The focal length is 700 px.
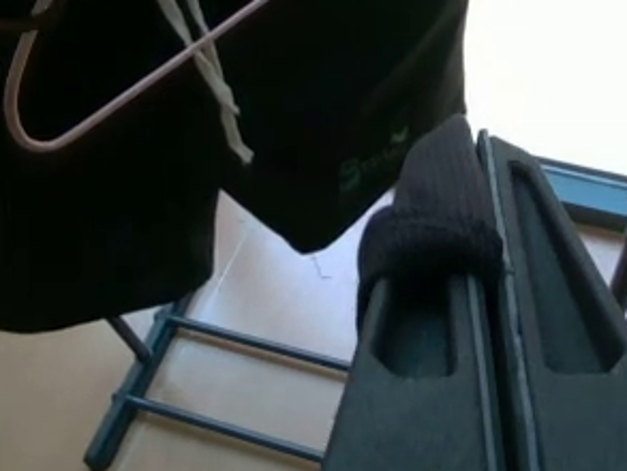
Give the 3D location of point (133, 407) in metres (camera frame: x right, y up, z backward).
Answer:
(-0.324, -0.315, -1.365)

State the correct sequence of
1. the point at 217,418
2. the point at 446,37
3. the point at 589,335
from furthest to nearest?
the point at 217,418
the point at 446,37
the point at 589,335

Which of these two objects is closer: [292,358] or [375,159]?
[375,159]

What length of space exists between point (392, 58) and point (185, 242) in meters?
0.281

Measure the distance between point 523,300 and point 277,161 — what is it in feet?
1.852

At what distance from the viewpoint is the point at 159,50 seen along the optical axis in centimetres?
51.3

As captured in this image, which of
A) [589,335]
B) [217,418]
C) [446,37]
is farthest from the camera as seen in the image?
[217,418]

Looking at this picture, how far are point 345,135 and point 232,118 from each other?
12.6cm

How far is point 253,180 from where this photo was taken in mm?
663

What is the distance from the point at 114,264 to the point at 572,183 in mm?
998

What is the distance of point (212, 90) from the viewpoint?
549mm

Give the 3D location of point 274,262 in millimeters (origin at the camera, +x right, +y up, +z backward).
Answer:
(-76, -55, -1481)

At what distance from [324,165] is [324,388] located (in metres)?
0.735

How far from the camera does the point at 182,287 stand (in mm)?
743

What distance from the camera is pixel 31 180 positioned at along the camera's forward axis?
57.4 cm

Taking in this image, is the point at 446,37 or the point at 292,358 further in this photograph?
the point at 292,358

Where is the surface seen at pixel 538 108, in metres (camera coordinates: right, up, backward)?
(0.452, 0.256, -1.351)

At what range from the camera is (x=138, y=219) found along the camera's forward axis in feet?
2.157

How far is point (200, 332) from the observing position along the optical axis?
4.695 ft

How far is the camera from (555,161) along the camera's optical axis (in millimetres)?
1401

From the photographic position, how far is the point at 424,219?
102 mm

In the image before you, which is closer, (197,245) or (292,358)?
(197,245)

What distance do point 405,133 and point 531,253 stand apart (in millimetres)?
619
